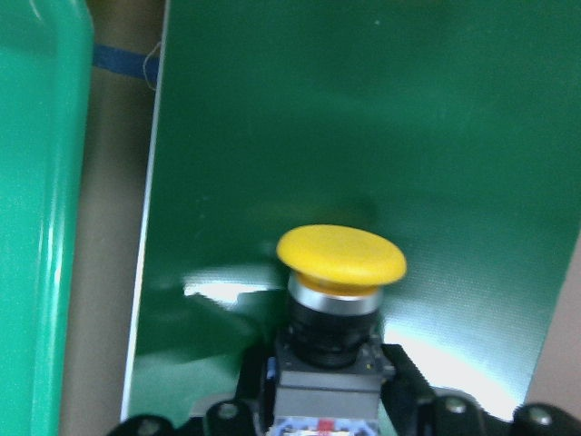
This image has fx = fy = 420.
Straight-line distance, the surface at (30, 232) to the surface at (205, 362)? 10.7 cm.
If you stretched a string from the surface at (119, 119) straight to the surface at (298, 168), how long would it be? 9.7 cm.
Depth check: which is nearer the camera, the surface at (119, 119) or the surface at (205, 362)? The surface at (205, 362).
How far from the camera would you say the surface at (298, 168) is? 13.3 cm.
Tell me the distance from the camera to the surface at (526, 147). 14.1 cm.
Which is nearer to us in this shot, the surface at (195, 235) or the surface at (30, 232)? The surface at (195, 235).
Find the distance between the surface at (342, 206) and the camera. 13.7 cm.
